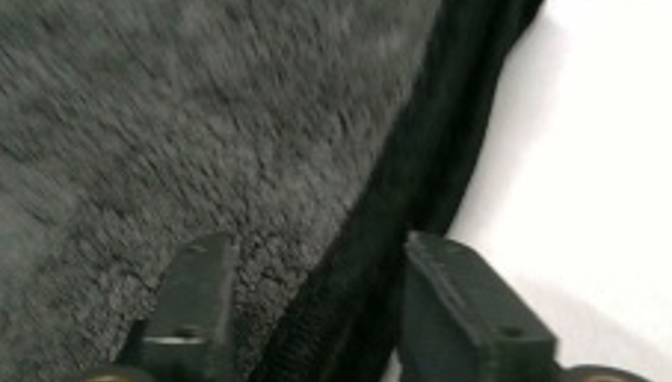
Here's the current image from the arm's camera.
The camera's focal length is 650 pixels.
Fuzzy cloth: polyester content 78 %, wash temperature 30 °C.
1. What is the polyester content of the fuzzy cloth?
78 %
2. For this image, determine the depth of the towel at (84, 137). Use meters. Roughly is fine. Just the number.
0.14
3. From the camera's point of view, which is nearer: point (460, 42) or point (66, 4)?
point (460, 42)
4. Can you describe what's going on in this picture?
A fuzzy dark grey cloth with a smooth black border lies across a plain white surface. Two dark gripper fingers reach in from the bottom of the view, on either side of the cloth's border. The picture is a little blurry.
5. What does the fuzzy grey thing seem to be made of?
It seems to be made of a soft, plush fabric, like fleece.
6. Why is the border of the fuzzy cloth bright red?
It isn't red; the border is black.
